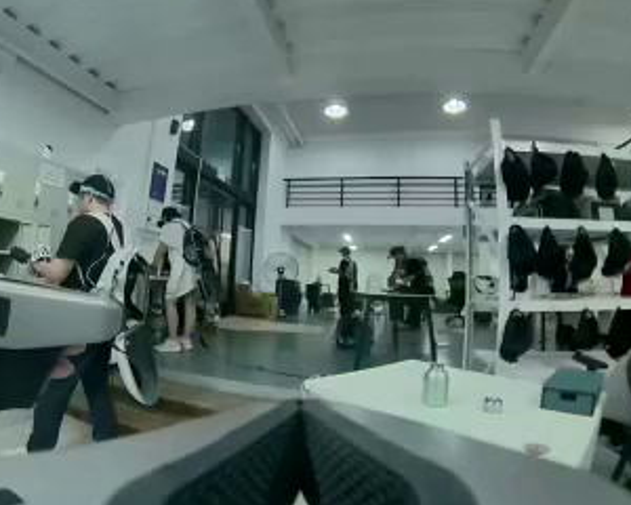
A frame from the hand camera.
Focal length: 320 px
Distance of point (131, 9) from the lens?
Looks like 1.74 m.
If you measured straight from point (524, 327) to point (202, 160) with a ruler, what would you get?
My estimate is 4.95 m.
the camera and point (184, 377) less than 3.5 m apart? True or false?
True.
Pick the nearer of point (524, 327) and point (255, 165).
Point (524, 327) is nearer the lens.
What distance is point (43, 53) from the camera at?
That's 1.88 m.
What is the distance between the camera and point (202, 160)?
Point (202, 160) sits about 4.94 m away.
Tell me how far into the scene point (289, 335) sits, measured from the camera.
That's 4.41 m.
